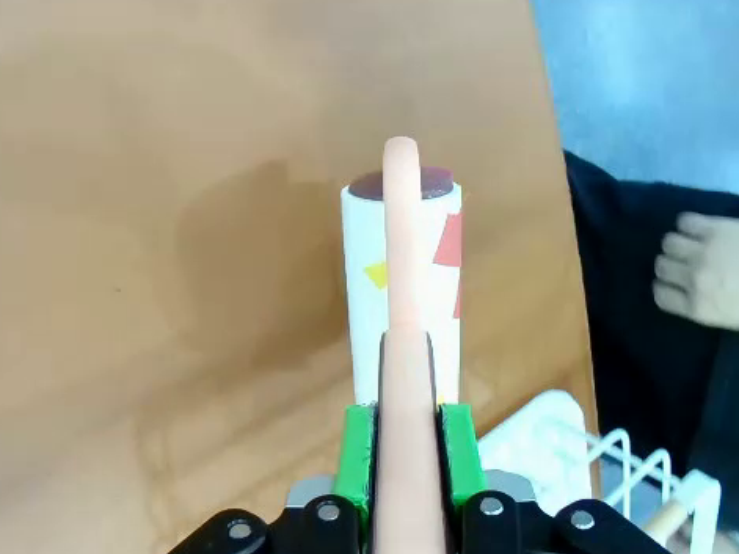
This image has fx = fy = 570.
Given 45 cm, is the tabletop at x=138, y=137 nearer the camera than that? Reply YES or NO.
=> YES.
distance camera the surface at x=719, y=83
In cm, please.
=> 155.2 cm.
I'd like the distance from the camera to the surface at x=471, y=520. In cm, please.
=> 9.9 cm.
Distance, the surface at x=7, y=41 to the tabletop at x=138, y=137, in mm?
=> 71 mm.
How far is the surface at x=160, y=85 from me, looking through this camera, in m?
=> 0.214 m.
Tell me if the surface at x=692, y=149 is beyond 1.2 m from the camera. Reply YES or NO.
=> YES.
